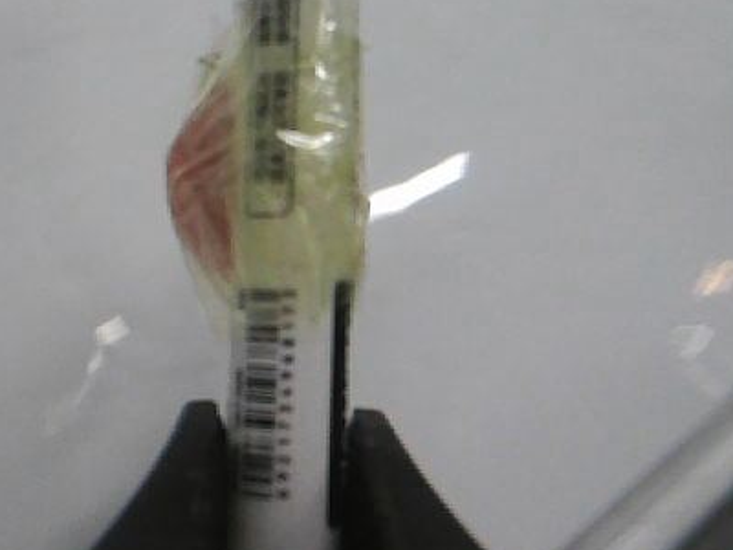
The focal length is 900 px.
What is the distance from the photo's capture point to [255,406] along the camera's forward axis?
10.2 cm

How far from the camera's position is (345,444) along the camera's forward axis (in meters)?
0.104

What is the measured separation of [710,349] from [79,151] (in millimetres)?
189

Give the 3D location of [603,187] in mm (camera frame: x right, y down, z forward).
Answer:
(66, -25, 259)

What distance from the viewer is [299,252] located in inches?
4.06

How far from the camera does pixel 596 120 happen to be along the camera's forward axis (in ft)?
0.860

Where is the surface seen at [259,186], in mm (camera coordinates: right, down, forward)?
(-12, -10, 103)

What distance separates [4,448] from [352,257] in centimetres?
8.7

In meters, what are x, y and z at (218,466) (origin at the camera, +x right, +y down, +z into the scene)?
(-0.016, 0.020, 0.096)

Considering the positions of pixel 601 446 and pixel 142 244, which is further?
pixel 601 446

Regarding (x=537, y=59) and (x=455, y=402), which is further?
(x=537, y=59)

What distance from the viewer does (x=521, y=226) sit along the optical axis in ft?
0.785

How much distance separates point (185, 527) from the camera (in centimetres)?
8.3

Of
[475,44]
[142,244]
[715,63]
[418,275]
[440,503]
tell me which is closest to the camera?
[440,503]

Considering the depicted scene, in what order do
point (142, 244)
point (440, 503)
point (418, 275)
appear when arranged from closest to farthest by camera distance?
point (440, 503) → point (142, 244) → point (418, 275)

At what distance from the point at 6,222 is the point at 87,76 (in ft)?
0.114

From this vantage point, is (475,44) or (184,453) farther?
(475,44)

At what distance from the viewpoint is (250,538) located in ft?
0.327

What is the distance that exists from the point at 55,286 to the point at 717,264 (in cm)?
19.9

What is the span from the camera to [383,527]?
87 millimetres

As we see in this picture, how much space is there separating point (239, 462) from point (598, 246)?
174mm

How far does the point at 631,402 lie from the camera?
0.251 m
